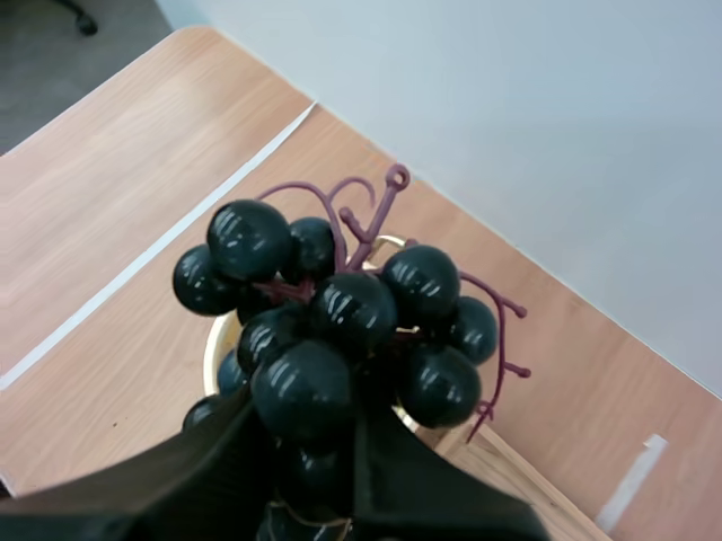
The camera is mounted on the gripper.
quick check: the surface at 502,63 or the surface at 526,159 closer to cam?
The surface at 502,63
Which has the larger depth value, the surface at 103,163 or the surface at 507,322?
The surface at 103,163
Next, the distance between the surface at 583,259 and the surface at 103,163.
19.5 inches
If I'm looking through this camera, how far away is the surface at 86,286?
16.8 inches
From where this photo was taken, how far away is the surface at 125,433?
14.7 inches
